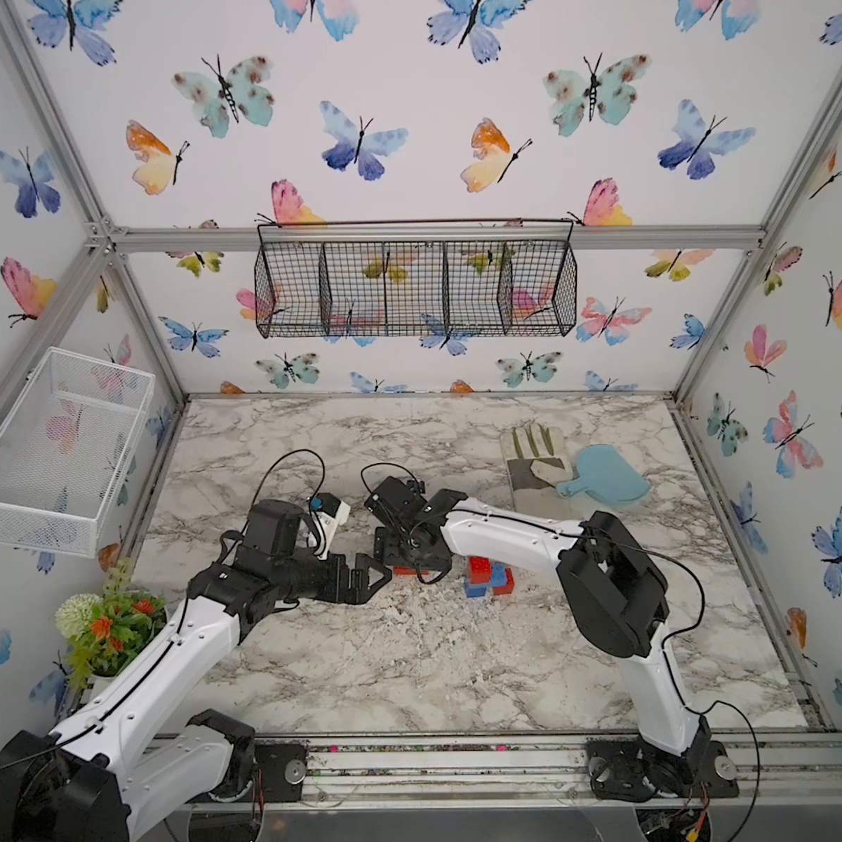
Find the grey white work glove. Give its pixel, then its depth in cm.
(546, 448), 112.3 cm
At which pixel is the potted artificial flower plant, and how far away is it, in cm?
(104, 631), 69.1 cm
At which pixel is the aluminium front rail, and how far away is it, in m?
(482, 769), 0.764 m
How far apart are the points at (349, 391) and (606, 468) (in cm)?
60.4
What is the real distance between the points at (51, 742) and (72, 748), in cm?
1.7
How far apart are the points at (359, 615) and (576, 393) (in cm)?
72.7
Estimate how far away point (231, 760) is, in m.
0.641
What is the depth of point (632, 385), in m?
1.262
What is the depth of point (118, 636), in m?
0.704
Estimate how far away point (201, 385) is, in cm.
124.8
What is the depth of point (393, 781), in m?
0.747
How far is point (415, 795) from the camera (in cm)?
73.9
